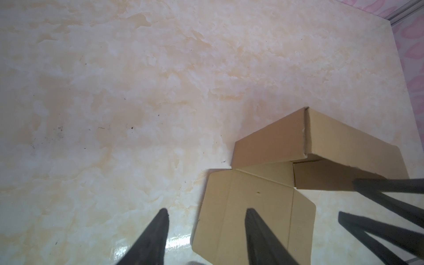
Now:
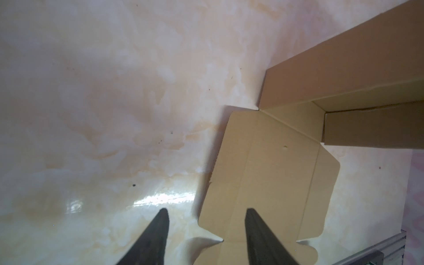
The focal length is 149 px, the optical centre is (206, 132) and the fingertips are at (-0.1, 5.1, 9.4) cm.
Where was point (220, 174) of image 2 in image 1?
[206, 214]
